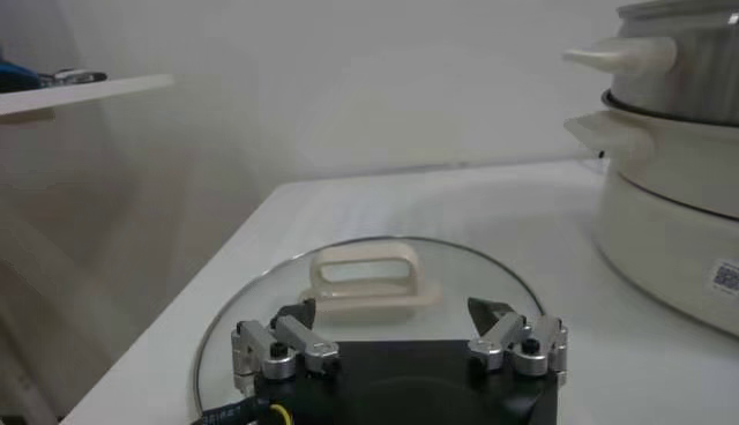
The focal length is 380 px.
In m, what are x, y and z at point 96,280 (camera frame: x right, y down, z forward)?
(-0.628, 0.145, 0.851)

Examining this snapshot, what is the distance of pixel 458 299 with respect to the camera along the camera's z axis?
1.094 ft

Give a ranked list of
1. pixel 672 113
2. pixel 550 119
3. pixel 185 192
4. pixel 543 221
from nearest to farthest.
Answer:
pixel 672 113
pixel 543 221
pixel 550 119
pixel 185 192

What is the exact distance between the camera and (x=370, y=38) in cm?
59.5

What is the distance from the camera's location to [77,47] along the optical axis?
642mm

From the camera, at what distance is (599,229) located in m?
0.36

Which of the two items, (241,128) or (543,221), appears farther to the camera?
(241,128)

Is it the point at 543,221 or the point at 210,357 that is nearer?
the point at 210,357

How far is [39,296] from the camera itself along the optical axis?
88.9cm

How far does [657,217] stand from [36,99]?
55.0 centimetres

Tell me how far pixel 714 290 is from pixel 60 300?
1.17 meters

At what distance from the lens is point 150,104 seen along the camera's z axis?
0.67 metres

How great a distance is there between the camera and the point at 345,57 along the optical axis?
2.000ft

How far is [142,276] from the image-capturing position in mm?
836

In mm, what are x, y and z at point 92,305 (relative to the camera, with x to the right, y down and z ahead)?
(-662, 210, 886)

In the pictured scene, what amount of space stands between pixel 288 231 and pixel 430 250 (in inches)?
7.82

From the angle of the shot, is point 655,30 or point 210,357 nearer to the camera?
point 655,30

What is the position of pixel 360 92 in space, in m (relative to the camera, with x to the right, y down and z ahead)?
(-0.020, -0.205, 0.631)

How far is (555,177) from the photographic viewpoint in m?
0.58

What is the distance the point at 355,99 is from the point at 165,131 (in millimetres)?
356

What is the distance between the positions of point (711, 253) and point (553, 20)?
445mm

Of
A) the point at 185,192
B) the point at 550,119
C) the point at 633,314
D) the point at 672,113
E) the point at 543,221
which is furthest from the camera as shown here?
the point at 185,192

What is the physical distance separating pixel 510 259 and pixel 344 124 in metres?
0.39
